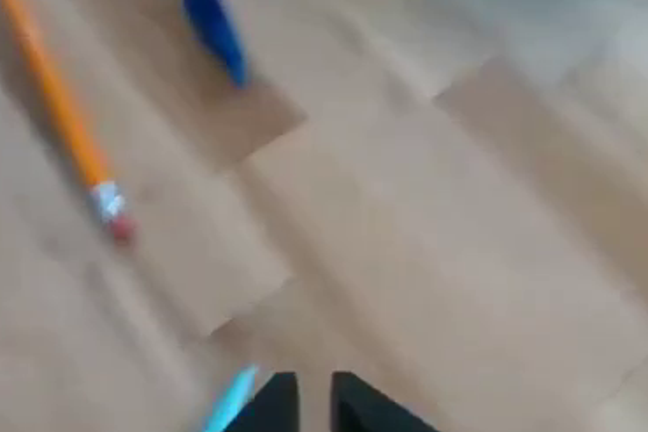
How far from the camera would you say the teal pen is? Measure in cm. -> about 17.4 centimetres
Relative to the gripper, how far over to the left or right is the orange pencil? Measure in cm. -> left 8.8 centimetres
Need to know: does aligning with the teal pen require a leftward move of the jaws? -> yes
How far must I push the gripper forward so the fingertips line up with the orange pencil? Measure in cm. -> about 13.2 centimetres
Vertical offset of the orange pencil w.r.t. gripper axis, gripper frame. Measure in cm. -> up 4.9 centimetres
